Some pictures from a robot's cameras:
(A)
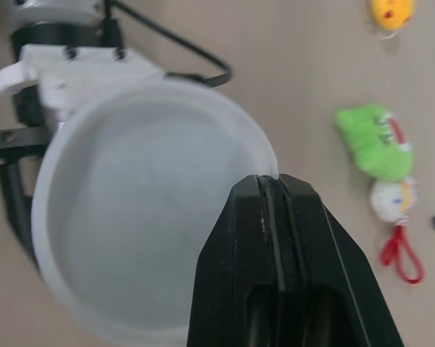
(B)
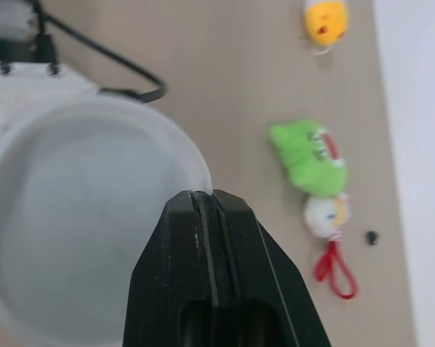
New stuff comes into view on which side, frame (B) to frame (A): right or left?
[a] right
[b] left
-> b
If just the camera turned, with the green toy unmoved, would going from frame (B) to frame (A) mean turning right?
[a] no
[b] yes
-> a
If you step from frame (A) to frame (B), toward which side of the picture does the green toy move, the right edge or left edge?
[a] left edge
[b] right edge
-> a
